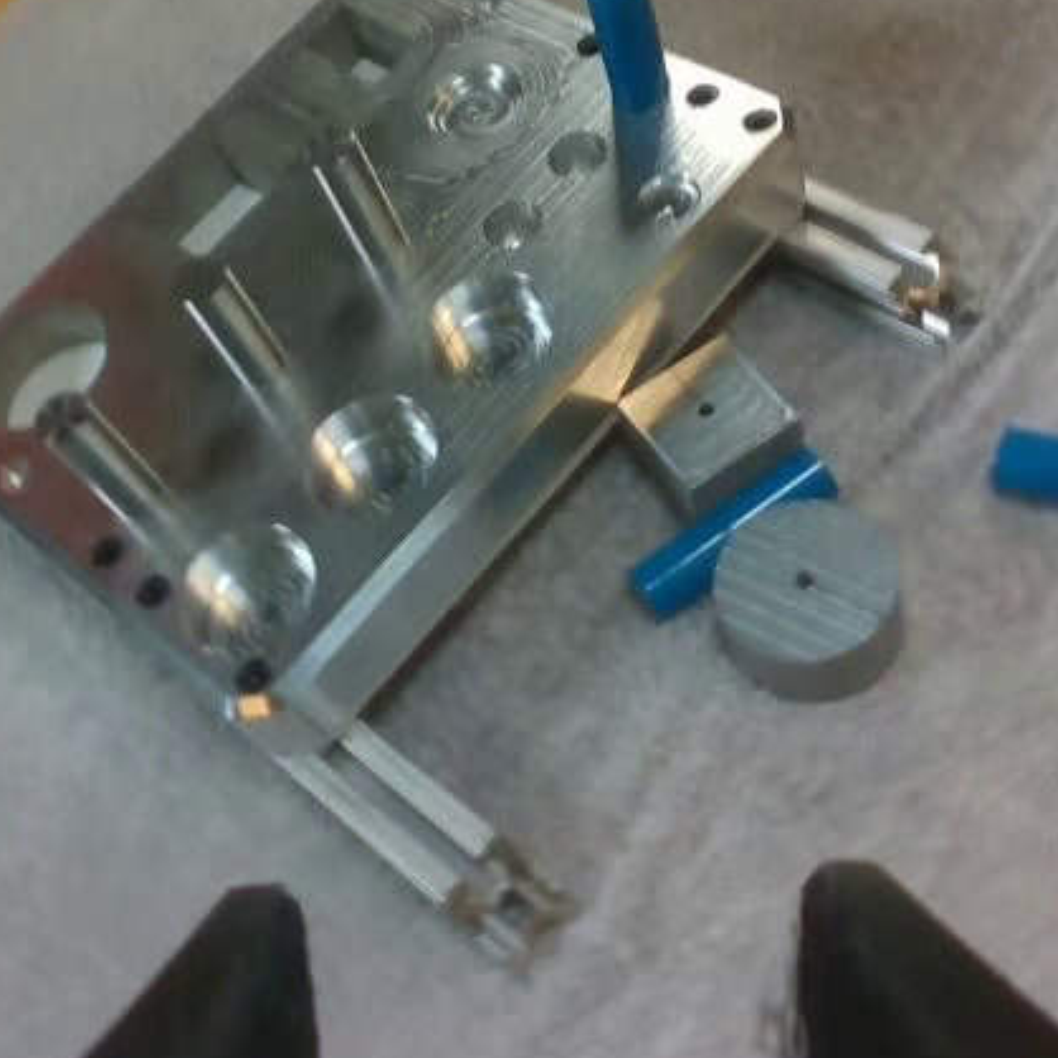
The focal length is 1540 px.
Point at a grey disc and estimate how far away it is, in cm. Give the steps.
Pixel: (803, 588)
Edge pixels: (808, 502), (808, 699)
Apparent size = 699 - 502 = 197 px
Actual size ≈ 5.4 cm
Distance from the camera = focal length * actual size / apparent size = 1540 * 5.4 / 197 = 42.2 cm
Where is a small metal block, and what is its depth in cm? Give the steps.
Pixel: (709, 426)
Edge pixels: (649, 467), (769, 383)
Apparent size = sqrt((769 - 649)^2 + (467 - 383)^2) = 146 px
Actual size ≈ 4.3 cm
Distance from the camera = focal length * actual size / apparent size = 1540 * 4.3 / 146 = 45.4 cm
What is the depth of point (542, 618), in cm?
46.7
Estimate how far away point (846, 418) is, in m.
0.472
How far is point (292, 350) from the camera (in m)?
0.470
